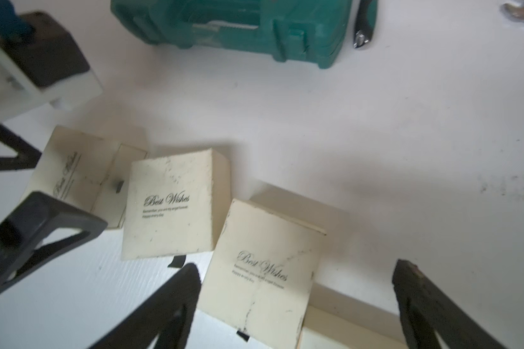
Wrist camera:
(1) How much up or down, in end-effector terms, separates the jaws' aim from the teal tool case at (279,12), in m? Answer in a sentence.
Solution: Go 0.109m up.
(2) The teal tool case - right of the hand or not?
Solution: No.
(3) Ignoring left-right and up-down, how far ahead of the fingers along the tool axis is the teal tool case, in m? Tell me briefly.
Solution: 0.154m more.
